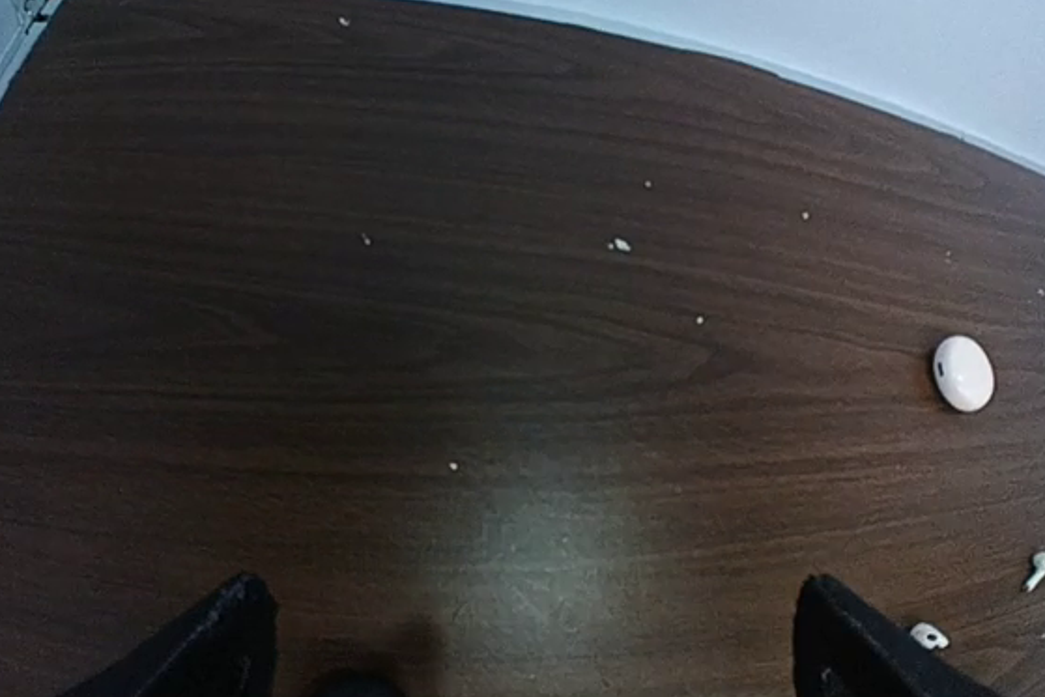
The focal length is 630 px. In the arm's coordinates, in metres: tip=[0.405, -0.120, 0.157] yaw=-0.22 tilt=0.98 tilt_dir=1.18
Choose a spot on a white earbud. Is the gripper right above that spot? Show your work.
White earbud: pixel (1042, 559)
Going straight down, the gripper lands at: (439, 621)
Gap right in the image ≈ 0.374 m
Gap up in the image ≈ -0.001 m
Image right, in the arm's axes = (cos(yaw), sin(yaw)) = (cos(-0.22), sin(-0.22)) = (0.976, -0.218)
Image up, in the arm's axes = (-sin(yaw), cos(yaw)) = (0.218, 0.976)
Move = gap right * image right + gap up * image up = 0.374 * (0.976, -0.218) + (-0.001) * (0.218, 0.976) = (0.365, -0.083) m
Target = tip + move = (0.405, -0.120) + (0.365, -0.083) = (0.770, -0.203) m
Distance to move = sqrt(0.365^2 + (-0.083)^2) = 0.374 m
Lined up (within 0.02 m)? 0.374 >= 0.02, so no
